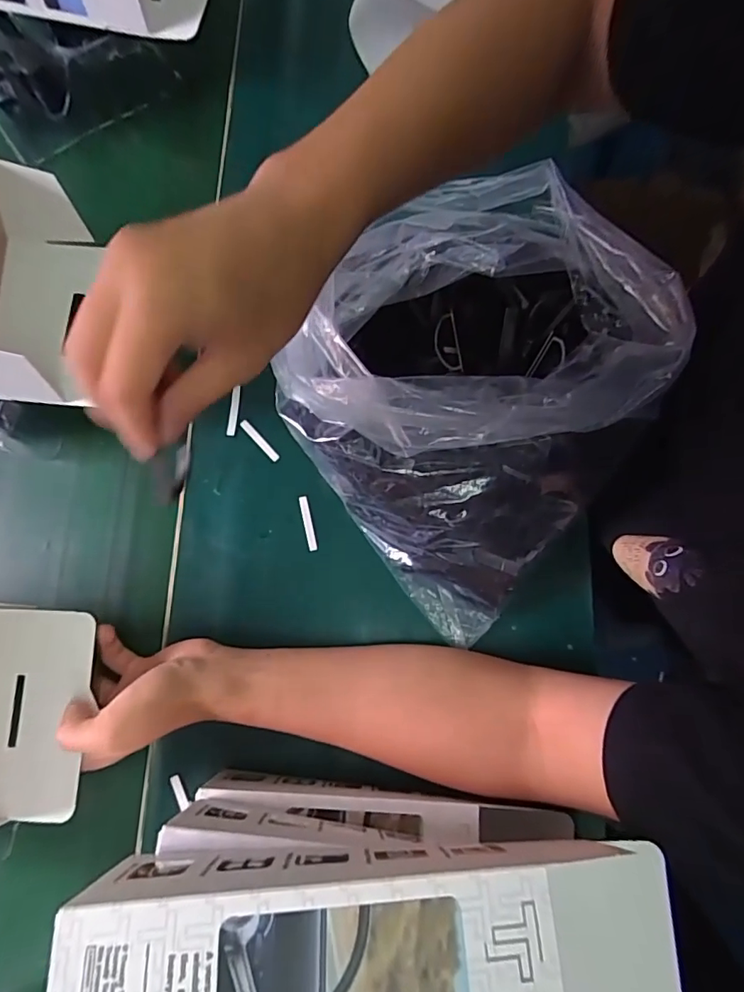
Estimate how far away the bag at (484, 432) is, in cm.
37.3
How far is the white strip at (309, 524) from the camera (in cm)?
42.3
